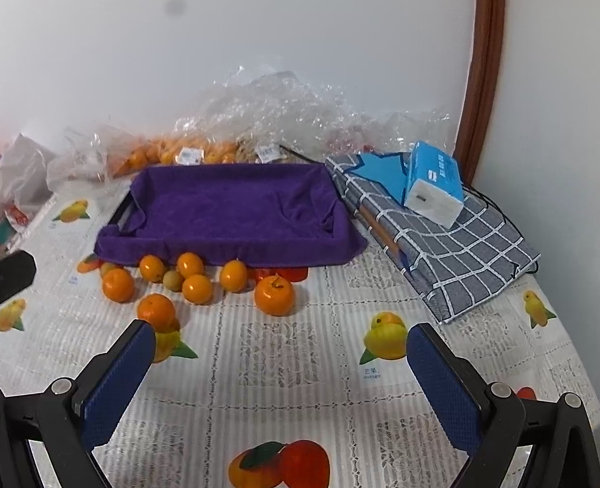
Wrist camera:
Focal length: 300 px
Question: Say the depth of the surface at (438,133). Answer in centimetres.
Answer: Measured from the camera, the surface at (438,133) is 60.7cm away.

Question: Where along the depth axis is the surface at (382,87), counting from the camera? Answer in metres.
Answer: The camera sees the surface at (382,87) at a depth of 0.581m.

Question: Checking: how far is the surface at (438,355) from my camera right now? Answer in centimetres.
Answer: The surface at (438,355) appears at a camera distance of 8.7cm.

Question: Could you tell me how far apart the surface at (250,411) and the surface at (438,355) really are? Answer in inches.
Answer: The Euclidean distance from the surface at (250,411) to the surface at (438,355) measures 7.9in.

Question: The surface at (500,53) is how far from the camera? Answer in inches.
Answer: The surface at (500,53) sits 18.0in from the camera.

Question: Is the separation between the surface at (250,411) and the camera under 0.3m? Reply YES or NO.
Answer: YES.

